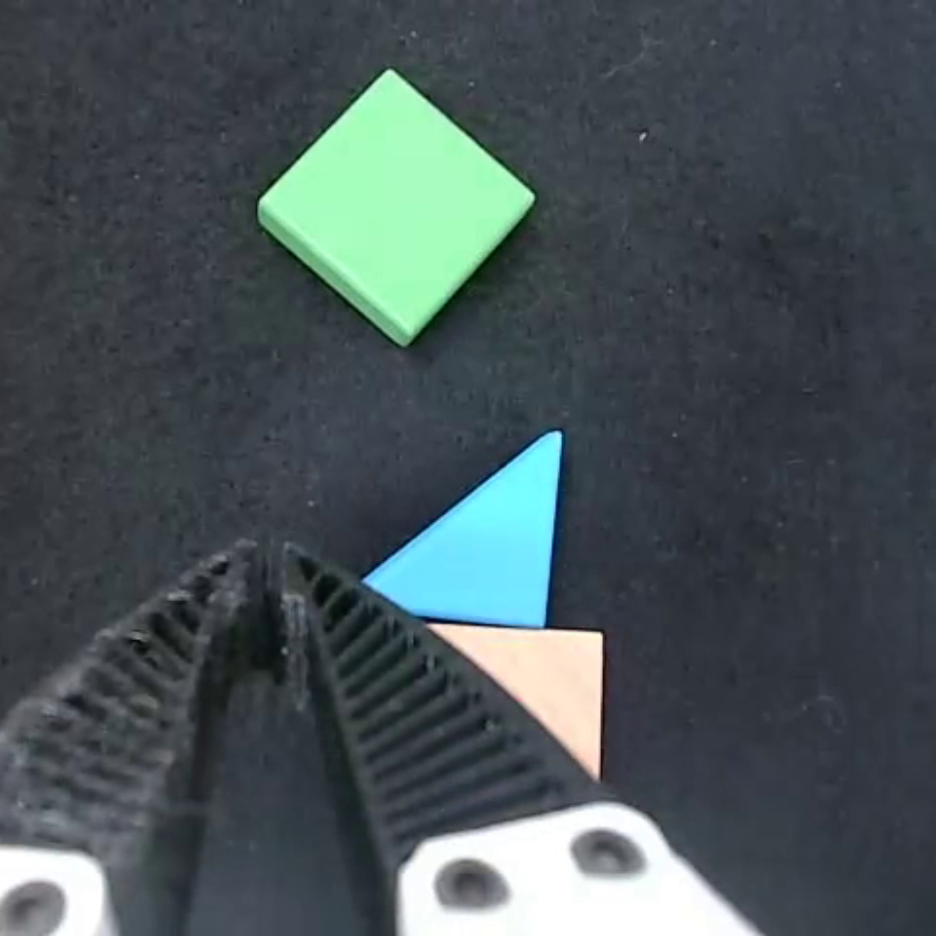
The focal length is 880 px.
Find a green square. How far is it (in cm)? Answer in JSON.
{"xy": [392, 205], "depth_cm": 15.6}
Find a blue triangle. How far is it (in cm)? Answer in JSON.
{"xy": [478, 566], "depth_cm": 14.9}
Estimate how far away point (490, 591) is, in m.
0.148
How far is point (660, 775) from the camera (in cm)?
15.4
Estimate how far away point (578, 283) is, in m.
0.167
